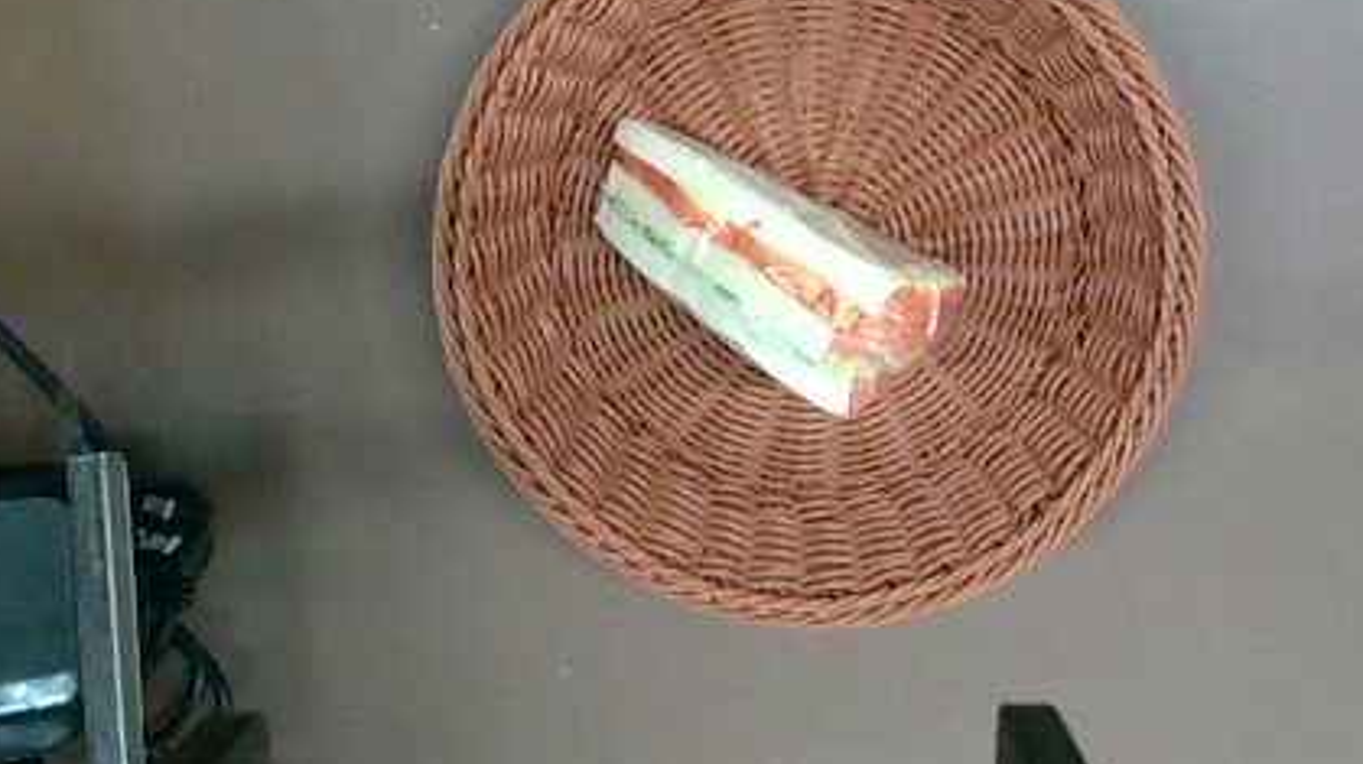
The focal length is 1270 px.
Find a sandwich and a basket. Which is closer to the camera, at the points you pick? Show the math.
Sandwich: at (779, 264), depth ≈ 42.8 cm
Basket: at (1068, 82), depth ≈ 49.5 cm
Compare the depths: 42.8 < 49.5
Answer: sandwich
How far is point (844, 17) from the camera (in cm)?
50.4
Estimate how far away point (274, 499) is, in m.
0.55
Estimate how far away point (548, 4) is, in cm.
46.0
